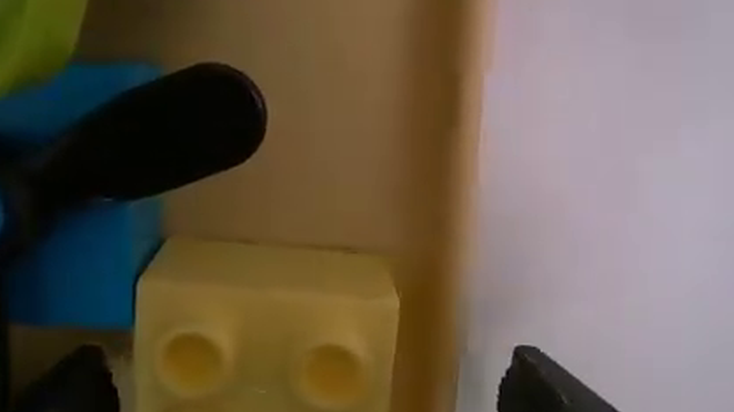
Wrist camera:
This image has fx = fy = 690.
Relative to my fingers, the blue block at [85, 266] is on my left.
Before approaching the black propeller at [148, 134], the arm must first move 1.8 centimetres to the left and 3.9 centimetres up.
Straight-line range from the fingertips to the yellow block at [264, 395]: 1.2 centimetres.
In the wrist camera image, the vertical offset of the blue block at [85, 266] from the gripper's pointing line is 2.1 centimetres up.
